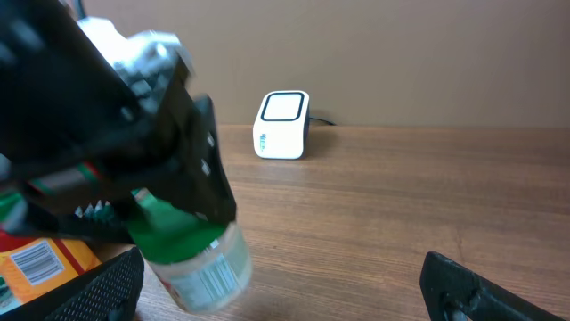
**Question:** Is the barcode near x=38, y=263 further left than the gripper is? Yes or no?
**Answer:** Yes.

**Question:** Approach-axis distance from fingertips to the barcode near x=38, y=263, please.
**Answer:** About 10.1 centimetres.

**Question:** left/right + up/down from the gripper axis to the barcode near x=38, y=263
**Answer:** 19.6 centimetres left, then 10.0 centimetres down.

